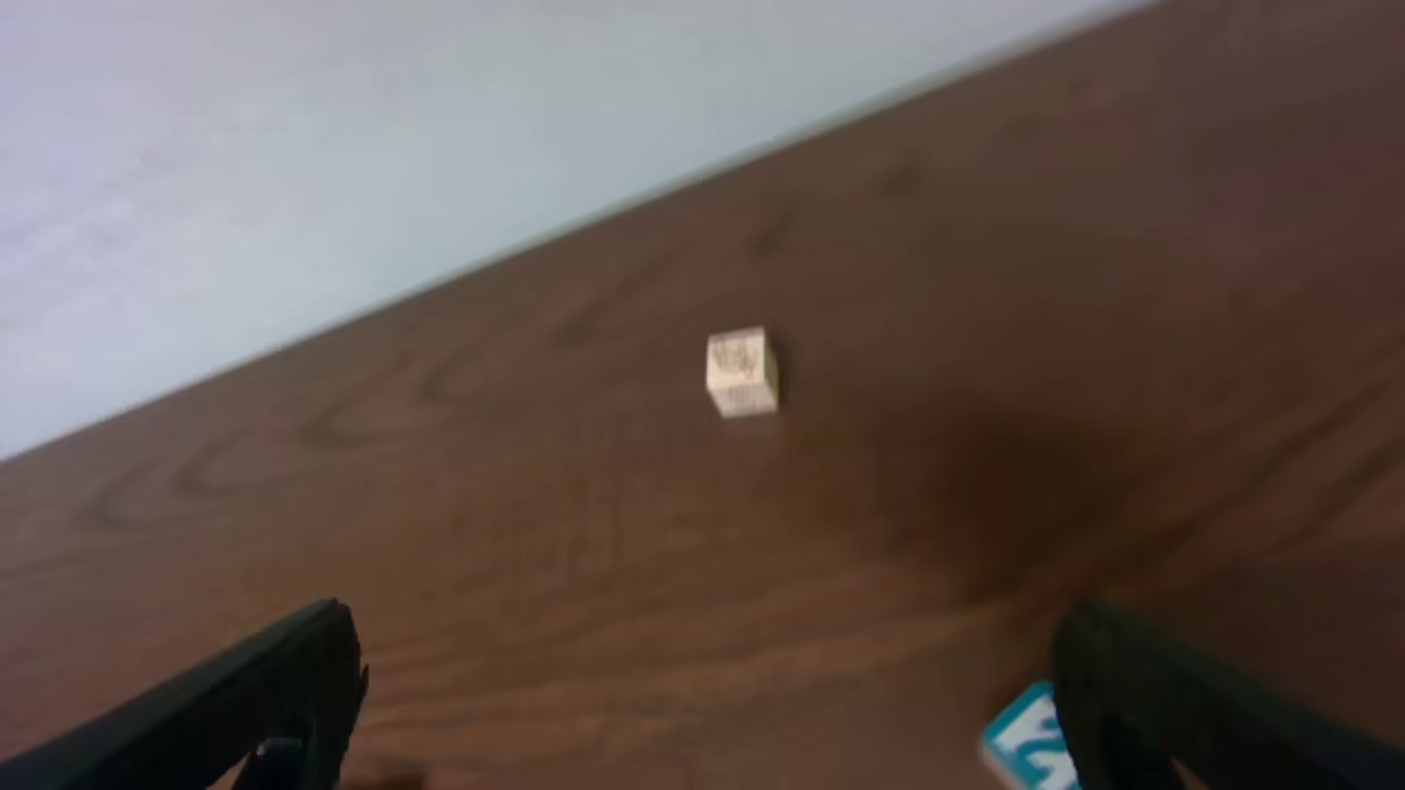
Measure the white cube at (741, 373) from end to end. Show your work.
True size: about 4.3 cm
Opposite edges: (735, 333), (748, 413)
Apparent size = sqrt((748 - 735)^2 + (413 - 333)^2) = 81 px
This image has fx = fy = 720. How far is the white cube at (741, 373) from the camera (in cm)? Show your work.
Depth = focal length * true size / apparent size = 720 * 4.3 / 81 = 38.2 cm
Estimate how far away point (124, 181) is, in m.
0.459
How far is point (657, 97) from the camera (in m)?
0.461
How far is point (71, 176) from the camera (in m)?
0.452
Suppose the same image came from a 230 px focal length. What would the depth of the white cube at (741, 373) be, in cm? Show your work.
Depth = focal length * true size / apparent size = 230 * 4.3 / 81 = 12.2 cm
